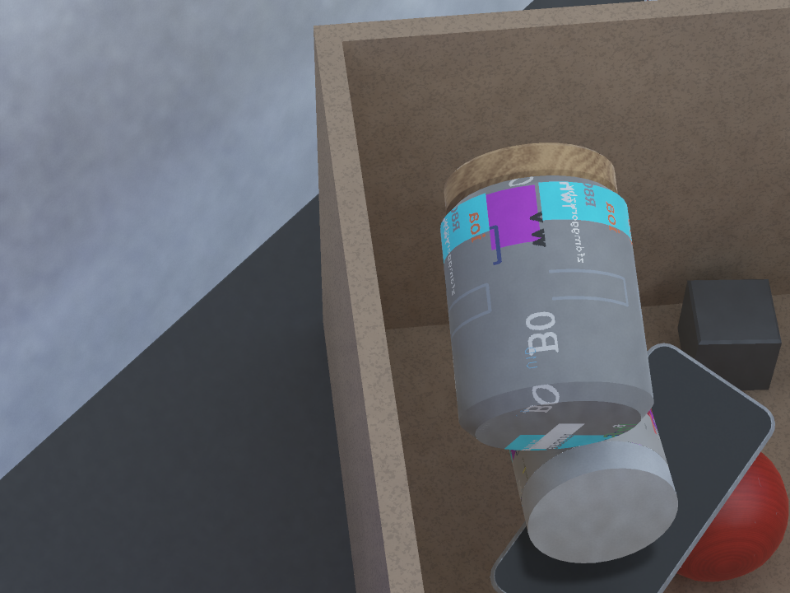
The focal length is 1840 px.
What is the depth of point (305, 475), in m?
0.96
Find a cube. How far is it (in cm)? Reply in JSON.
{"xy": [731, 329], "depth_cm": 96.4}
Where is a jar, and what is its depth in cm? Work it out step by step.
Location: (543, 299)
Opposite edges: (523, 145), (561, 448)
Size in the image = √((561 - 523)² + (448 - 145)²) = 305 px
Actual size ≈ 12.9 cm
Depth = focal length · actual size / size in the image = 1840 · 12.9 / 305 = 77.8 cm
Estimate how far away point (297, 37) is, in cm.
113.9
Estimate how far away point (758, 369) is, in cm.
97.8
